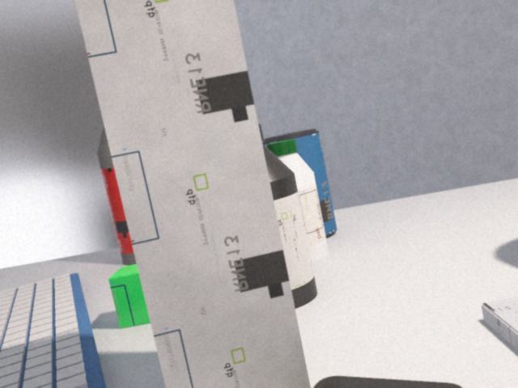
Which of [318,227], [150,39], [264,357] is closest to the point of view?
[150,39]

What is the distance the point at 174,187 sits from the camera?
252 mm

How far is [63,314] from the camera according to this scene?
0.46 metres

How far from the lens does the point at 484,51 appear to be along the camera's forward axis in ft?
11.23

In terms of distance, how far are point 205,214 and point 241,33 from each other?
4760 millimetres

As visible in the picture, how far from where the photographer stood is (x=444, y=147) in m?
3.75

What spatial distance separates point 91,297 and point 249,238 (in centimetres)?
35.9

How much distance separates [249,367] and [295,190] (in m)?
0.18

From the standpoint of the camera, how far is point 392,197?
412.4cm

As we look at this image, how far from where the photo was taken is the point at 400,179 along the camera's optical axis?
4041 mm

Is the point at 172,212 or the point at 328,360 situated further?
the point at 328,360

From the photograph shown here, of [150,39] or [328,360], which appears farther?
[328,360]

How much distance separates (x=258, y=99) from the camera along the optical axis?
4.84 m

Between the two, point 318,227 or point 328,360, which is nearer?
point 328,360

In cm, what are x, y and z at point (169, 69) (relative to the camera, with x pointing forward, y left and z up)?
(24.7, 4.0, 5.6)

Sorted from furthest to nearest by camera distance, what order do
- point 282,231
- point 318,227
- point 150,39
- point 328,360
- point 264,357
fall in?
point 318,227 > point 282,231 > point 328,360 > point 264,357 > point 150,39

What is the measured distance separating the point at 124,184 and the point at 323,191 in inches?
15.06

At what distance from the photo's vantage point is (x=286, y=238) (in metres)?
0.40

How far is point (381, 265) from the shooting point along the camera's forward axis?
0.47 m

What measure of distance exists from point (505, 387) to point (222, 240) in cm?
14.5

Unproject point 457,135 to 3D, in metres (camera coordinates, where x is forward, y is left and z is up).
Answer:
(3.665, -1.323, 0.391)

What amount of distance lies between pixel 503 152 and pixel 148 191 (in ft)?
11.87

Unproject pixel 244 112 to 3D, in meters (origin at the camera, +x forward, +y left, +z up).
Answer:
(0.254, 0.007, 0.037)
